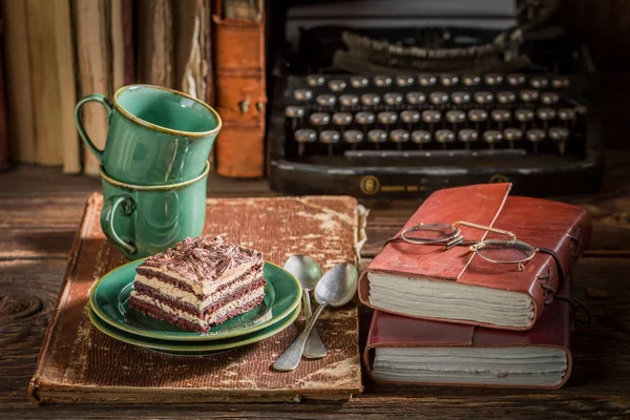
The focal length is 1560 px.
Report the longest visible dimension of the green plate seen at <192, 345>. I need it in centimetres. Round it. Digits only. 13
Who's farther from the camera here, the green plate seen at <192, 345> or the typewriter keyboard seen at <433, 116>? typewriter keyboard
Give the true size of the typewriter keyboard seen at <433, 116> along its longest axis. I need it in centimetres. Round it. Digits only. 27
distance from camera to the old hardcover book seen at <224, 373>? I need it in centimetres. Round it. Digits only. 105
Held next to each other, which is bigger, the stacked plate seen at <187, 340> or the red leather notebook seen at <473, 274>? red leather notebook
